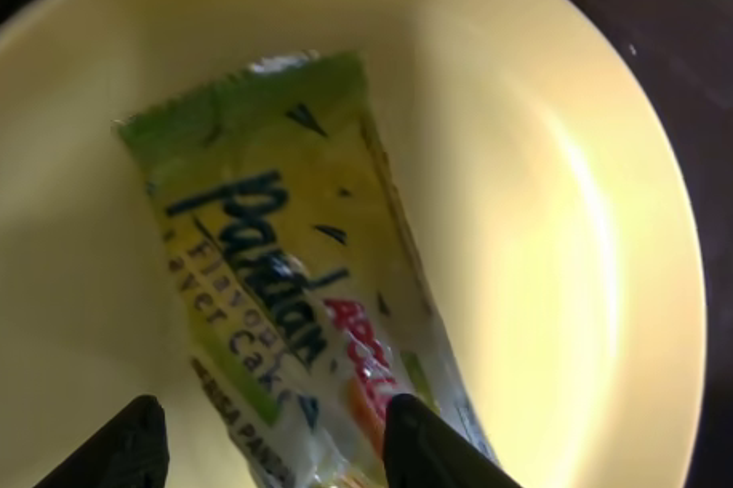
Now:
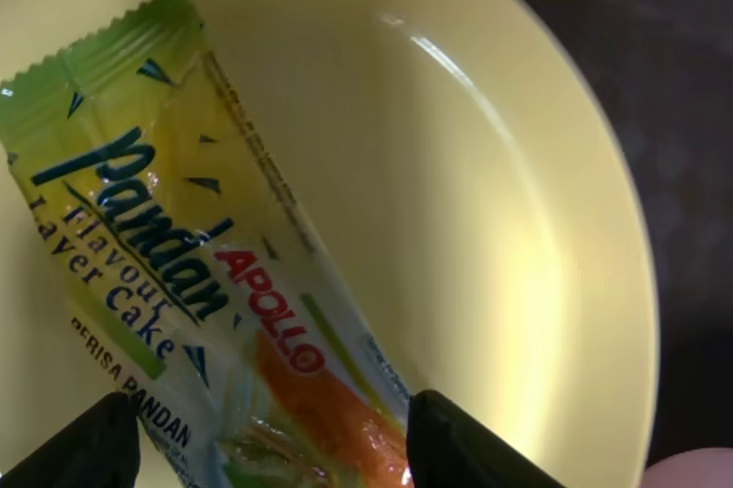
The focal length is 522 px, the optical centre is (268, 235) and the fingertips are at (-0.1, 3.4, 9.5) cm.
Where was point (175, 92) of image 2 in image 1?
[322, 141]
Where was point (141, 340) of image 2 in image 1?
[261, 387]
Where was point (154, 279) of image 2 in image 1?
[272, 323]
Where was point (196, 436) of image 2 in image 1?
[300, 484]
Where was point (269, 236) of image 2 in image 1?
[385, 292]
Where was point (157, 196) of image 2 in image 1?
[282, 239]
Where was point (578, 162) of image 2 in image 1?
[649, 232]
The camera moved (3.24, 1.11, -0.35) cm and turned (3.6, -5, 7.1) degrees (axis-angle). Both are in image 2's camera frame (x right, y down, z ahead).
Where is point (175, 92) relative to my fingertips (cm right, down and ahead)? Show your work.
In image 1: (322, 141)
Lens distortion: small
With the camera's turn undone = (322, 141) rotated by (-3.6, 5, -7.1) degrees = (358, 165)
Shift in x = 358 - 175 = 183 px
Pixels from centre = 358 - 268 = 90 px
Depth = (focal length * move right - pixels from centre * move ahead) / shift = (522 * 3.24 - 90 * (-0.35)) / 183 = (1691.28 - (-31.5)) / 183 = 1722.78 / 183 = 9.4 cm
Right of the camera = (x - centre x) * depth / focal length = (175 - 268) * 9.4 / 522 = -1.7 cm
Down from the camera = (y - centre y) * depth / focal length = (92 - 235) * 9.4 / 522 = -2.6 cm
Offset = (right, down, depth) - fingertips = (-1.7, -2.6, 9.4) - (-0.1, 3.4, 9.5) = (-1.6, -6.0, -0.1) cm
Would the fingertips close on that exact spot? no
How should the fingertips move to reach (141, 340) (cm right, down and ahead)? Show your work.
In image 1: (261, 387)
Lens distortion: small
With the camera's turn undone = (261, 387) rotated by (-3.6, 5, -7.1) degrees = (328, 421)
Shift in x = 328 - 141 = 187 px
Pixels from centre = 328 - 268 = 60 px
Depth = (focal length * move right - pixels from centre * move ahead) / shift = (522 * 3.24 - 60 * (-0.35)) / 187 = (1691.28 - (-21)) / 187 = 1712.28 / 187 = 9.2 cm
Right of the camera = (x - centre x) * depth / focal length = (141 - 268) * 9.2 / 522 = -2.2 cm
Down from the camera = (y - centre y) * depth / focal length = (340 - 235) * 9.2 / 522 = 1.9 cm
Offset = (right, down, depth) - fingertips = (-2.2, 1.9, 9.2) - (-0.1, 3.4, 9.5) = (-2.1, -1.5, -0.3) cm
Would the fingertips close on that exact spot? maybe
